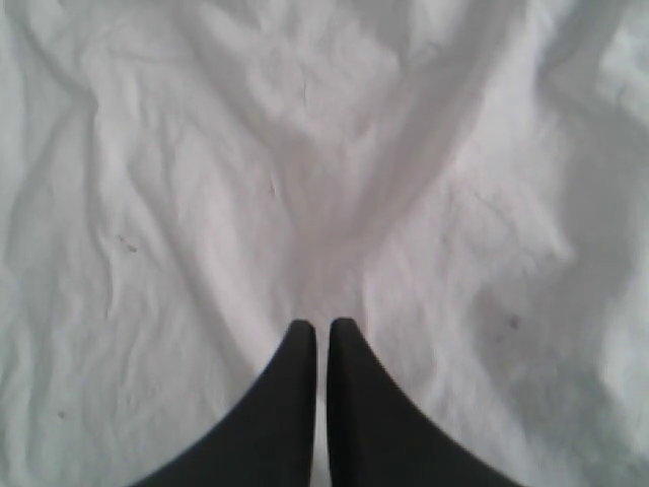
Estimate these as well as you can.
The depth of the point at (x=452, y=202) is 19.4 centimeters.
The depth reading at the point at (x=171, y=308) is 25.4 centimeters.
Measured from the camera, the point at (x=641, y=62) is 16.5 centimeters away.
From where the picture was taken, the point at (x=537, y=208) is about 18.2 centimeters away.
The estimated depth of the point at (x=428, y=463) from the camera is 6.4 centimeters.
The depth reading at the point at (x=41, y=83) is 27.7 centimeters.
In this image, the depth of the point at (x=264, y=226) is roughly 22.9 centimeters.
